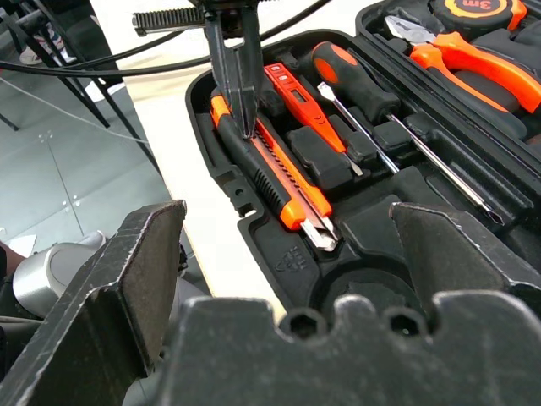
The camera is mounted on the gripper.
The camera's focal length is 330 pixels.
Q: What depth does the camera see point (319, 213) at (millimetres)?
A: 182 millimetres
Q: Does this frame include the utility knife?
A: Yes
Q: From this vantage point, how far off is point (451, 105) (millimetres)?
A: 207 millimetres
